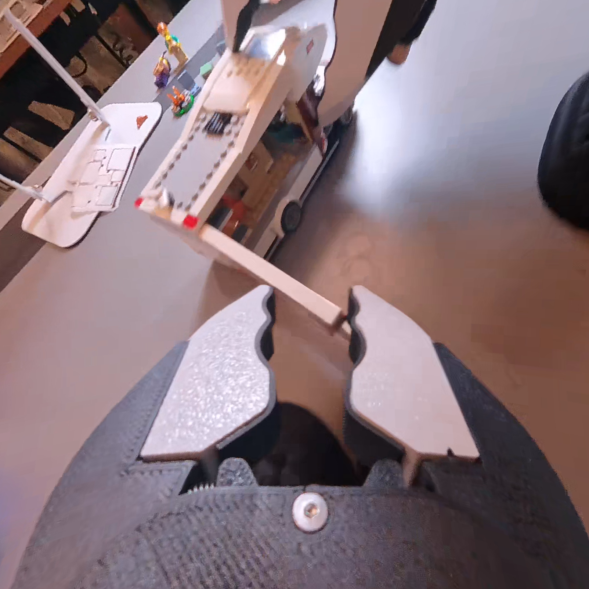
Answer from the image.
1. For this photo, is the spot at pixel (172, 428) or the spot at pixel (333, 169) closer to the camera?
spot at pixel (172, 428)
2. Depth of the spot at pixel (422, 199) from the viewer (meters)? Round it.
0.21
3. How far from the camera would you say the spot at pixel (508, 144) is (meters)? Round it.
0.19
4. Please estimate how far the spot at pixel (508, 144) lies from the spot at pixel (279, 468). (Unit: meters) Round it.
0.25
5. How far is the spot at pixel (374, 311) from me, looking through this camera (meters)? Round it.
0.11
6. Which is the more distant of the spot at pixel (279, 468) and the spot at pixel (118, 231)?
spot at pixel (118, 231)
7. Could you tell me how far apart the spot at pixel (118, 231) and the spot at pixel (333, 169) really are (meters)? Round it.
0.25
